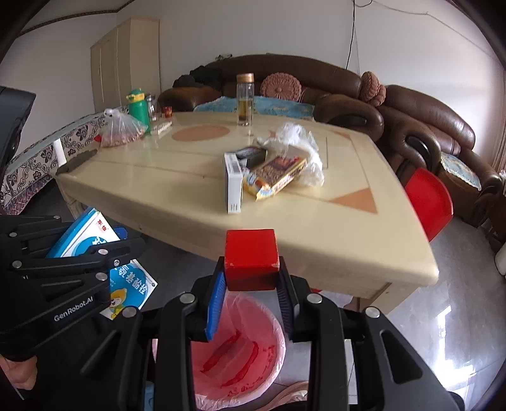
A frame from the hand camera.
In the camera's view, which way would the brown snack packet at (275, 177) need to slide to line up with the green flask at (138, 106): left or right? Left.
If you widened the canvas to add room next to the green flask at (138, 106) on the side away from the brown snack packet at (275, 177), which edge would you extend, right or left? Left.
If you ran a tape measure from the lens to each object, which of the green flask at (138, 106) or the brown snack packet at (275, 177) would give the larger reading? The green flask.
